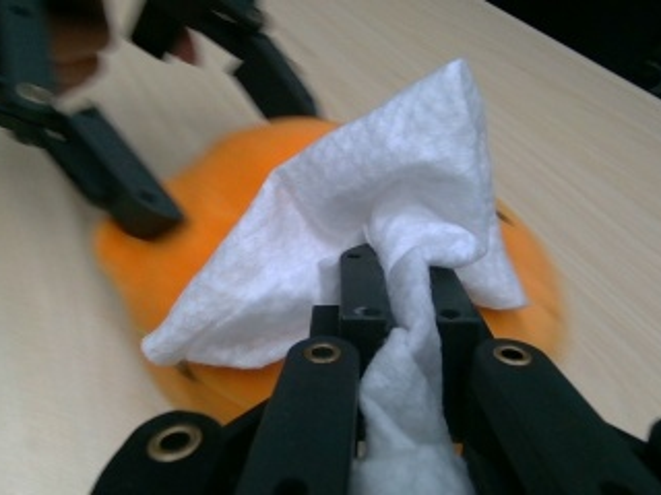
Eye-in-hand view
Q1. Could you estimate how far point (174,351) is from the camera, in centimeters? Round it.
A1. Approximately 10 cm

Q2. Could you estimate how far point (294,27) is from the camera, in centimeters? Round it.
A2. Approximately 42 cm

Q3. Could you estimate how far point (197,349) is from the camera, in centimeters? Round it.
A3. Approximately 10 cm

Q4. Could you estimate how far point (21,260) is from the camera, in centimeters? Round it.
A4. Approximately 20 cm

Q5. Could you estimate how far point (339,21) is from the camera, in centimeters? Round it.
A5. Approximately 45 cm

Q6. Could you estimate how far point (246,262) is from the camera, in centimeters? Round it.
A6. Approximately 10 cm

